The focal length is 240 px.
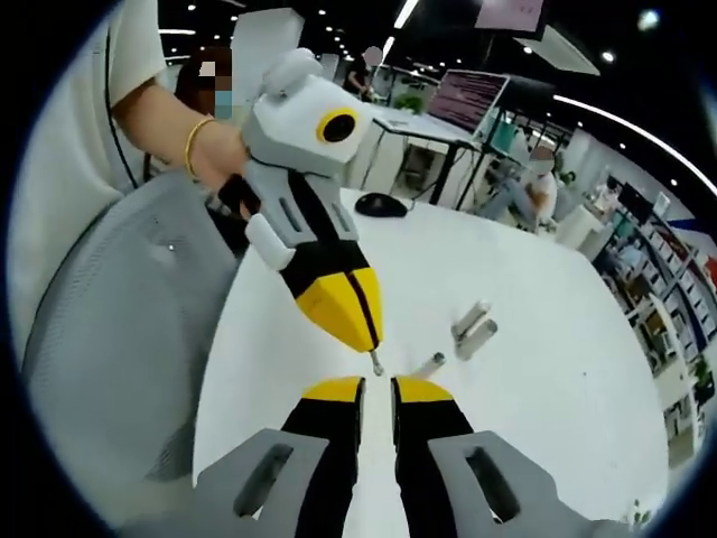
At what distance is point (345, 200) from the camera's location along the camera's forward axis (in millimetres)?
486

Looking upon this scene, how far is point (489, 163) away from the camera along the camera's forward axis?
183.0 centimetres

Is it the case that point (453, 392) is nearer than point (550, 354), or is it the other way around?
point (453, 392)

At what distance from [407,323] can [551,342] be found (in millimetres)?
288

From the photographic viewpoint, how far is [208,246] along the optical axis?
252 millimetres

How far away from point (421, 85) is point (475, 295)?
17.392ft

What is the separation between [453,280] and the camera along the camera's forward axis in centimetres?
37.7

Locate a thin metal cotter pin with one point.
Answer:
(375,361)

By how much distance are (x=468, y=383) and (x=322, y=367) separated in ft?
0.568

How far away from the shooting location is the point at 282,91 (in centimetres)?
10.6

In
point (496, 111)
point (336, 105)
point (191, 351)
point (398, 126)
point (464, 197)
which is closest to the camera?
point (336, 105)

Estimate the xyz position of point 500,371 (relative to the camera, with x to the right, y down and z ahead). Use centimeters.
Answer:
(17.4, 13.3, 26.5)

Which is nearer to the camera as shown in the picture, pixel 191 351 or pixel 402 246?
pixel 191 351

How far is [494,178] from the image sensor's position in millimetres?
2220

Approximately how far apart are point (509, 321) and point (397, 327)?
0.664ft

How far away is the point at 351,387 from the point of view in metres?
0.097

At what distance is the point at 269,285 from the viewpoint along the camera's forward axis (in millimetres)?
285

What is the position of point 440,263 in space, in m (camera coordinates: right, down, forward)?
(0.122, -0.015, 0.401)
